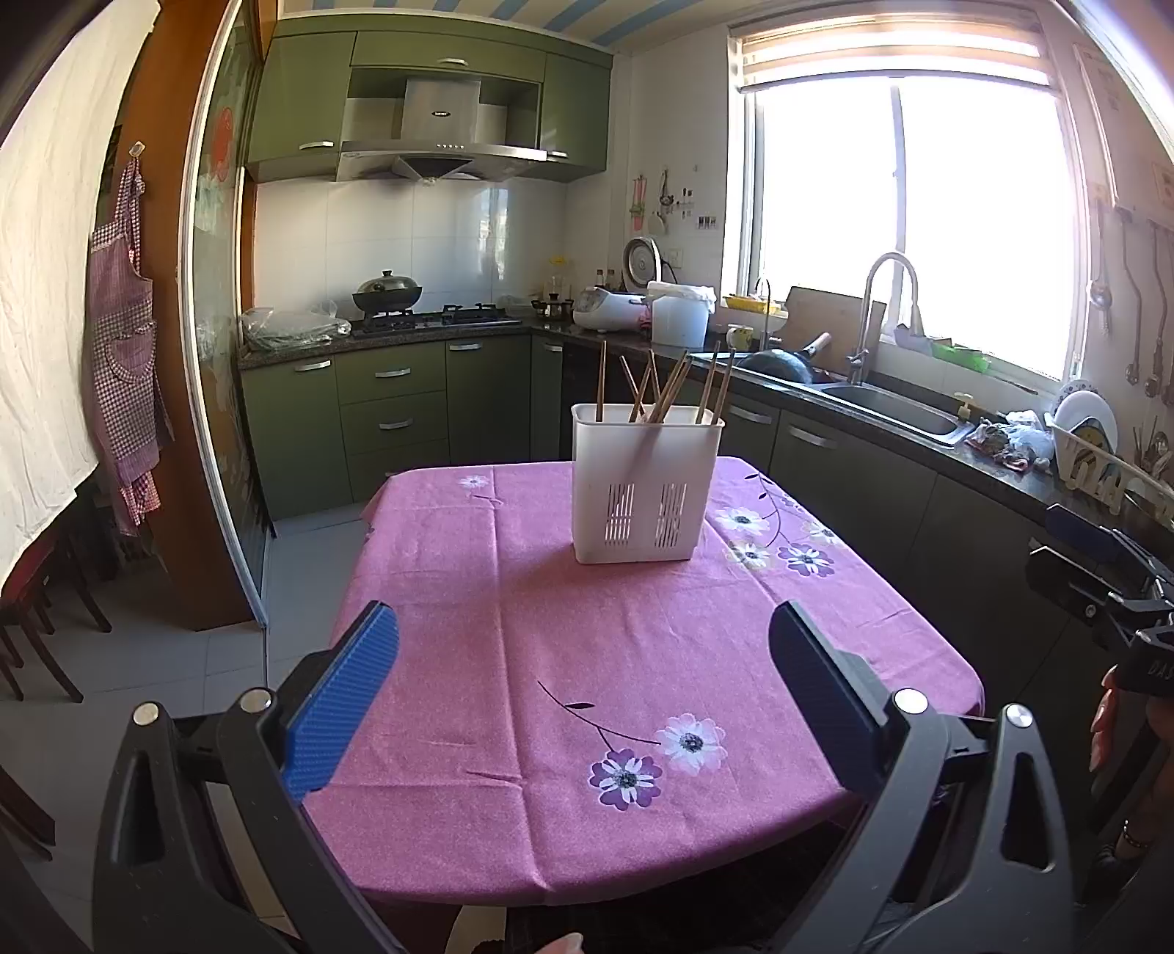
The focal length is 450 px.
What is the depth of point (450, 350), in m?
1.786
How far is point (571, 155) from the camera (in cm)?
182.4
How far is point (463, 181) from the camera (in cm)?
195.2
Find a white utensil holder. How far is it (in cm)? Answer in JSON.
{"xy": [642, 478], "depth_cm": 43.3}
